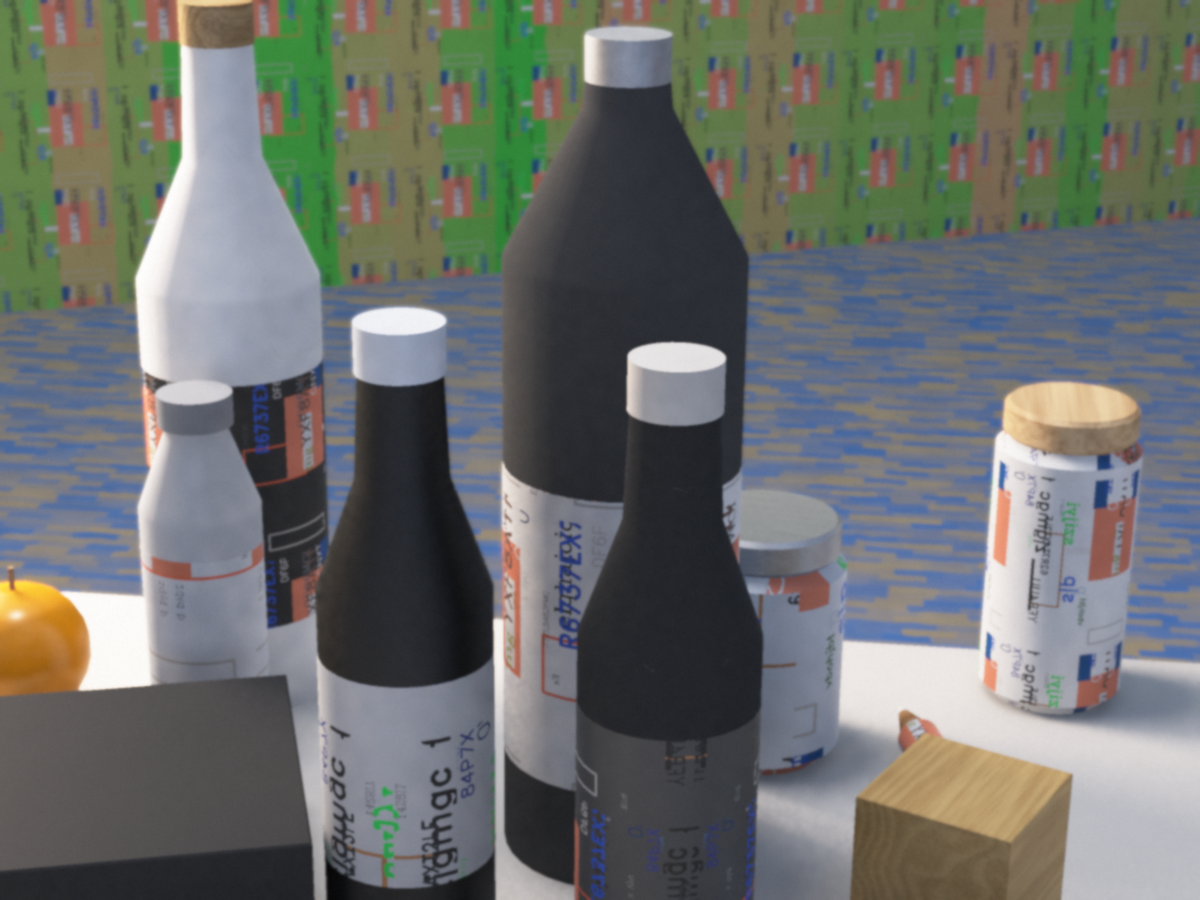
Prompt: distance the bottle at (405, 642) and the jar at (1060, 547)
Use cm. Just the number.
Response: 33.6

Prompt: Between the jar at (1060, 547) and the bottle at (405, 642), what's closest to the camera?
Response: bottle

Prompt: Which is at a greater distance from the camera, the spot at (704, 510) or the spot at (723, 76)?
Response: spot at (723, 76)

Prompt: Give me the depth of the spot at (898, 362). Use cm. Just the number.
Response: 356.8

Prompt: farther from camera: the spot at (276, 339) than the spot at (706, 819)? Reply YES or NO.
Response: YES

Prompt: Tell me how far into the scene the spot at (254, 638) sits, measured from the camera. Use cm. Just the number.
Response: 89.4

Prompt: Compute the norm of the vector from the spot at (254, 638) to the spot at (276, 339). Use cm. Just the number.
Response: 12.3

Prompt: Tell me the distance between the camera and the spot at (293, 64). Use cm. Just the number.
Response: 380.4

